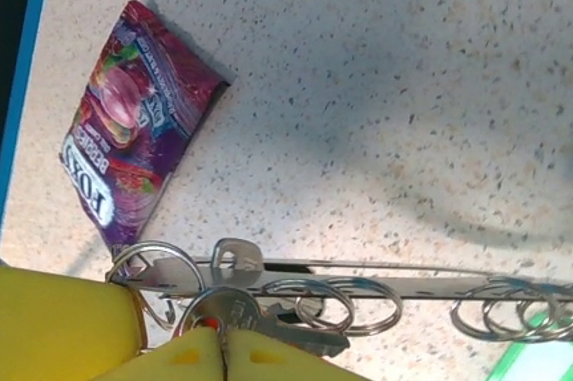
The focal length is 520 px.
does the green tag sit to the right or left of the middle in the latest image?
Right
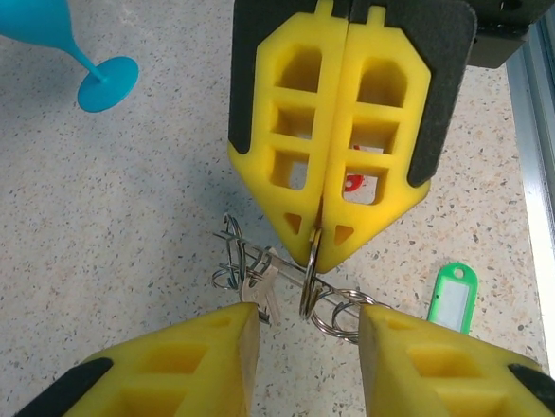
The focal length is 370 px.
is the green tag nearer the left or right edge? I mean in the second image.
Right
